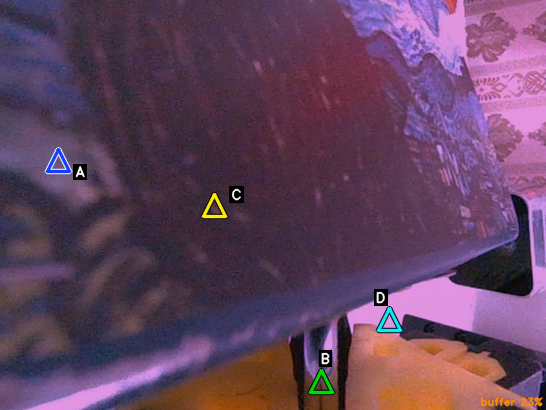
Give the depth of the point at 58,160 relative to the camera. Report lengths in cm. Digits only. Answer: 3.7
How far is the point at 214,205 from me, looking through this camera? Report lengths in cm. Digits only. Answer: 4.8
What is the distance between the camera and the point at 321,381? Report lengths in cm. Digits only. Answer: 7.4
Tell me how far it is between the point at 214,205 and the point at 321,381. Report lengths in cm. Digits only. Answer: 4.1
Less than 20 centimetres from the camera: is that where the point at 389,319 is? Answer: no
